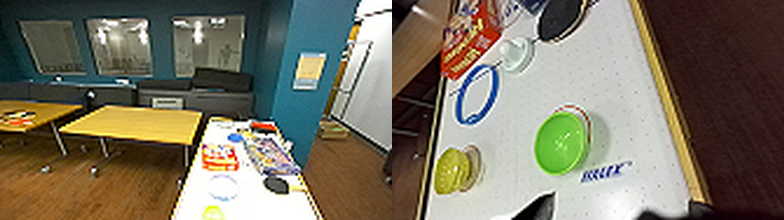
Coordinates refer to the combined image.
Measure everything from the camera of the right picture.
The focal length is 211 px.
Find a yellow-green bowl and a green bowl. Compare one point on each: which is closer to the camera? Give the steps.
Yellow-green bowl: pixel (451, 169), depth ~ 55.1 cm
Green bowl: pixel (561, 141), depth ~ 41.0 cm
Depths: 41.0 < 55.1
Closer: green bowl
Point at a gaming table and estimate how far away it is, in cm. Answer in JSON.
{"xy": [626, 106], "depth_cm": 36.5}
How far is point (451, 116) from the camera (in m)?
0.723
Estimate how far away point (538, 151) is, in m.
0.385
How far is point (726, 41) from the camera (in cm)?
101.5
